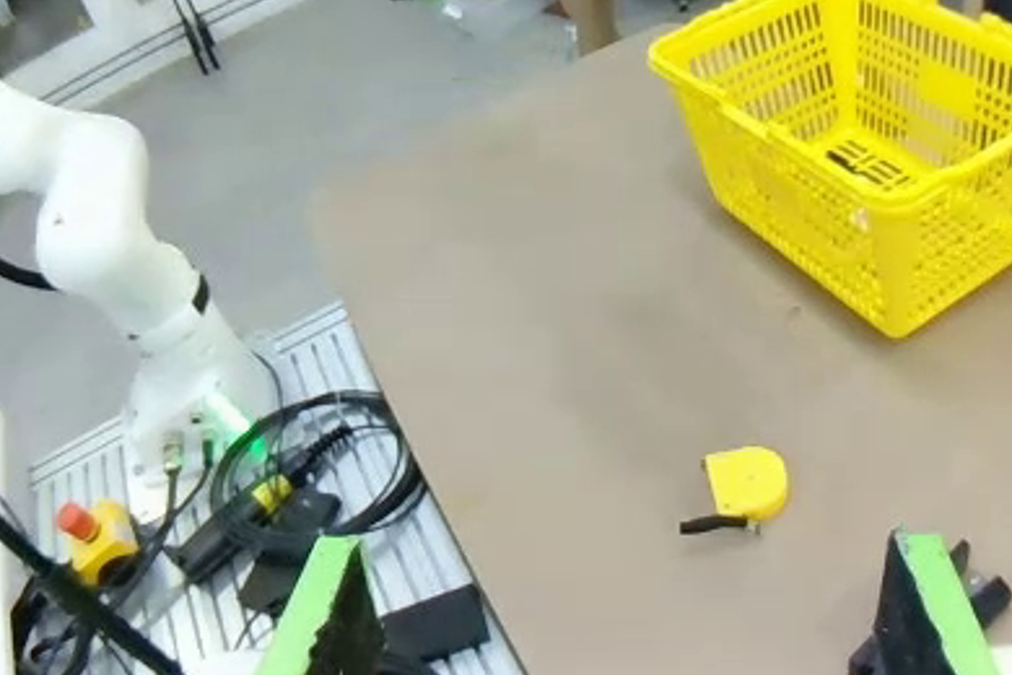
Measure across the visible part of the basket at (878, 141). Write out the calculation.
True size ≈ 29.2 cm
Opposite edges: (766, 245), (948, 9)
Size in pixels = √((948 - 766)² + (245 - 9)²) = 298 px
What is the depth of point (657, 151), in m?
1.116
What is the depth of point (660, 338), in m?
0.887
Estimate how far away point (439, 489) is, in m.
0.845
